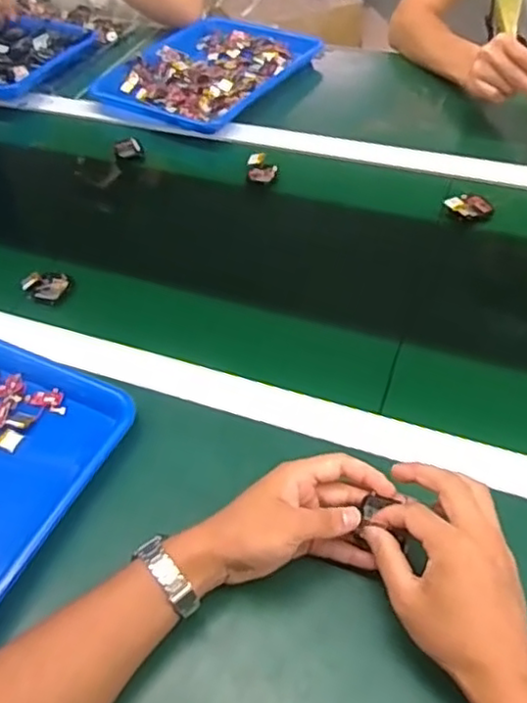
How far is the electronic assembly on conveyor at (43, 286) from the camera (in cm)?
73.2
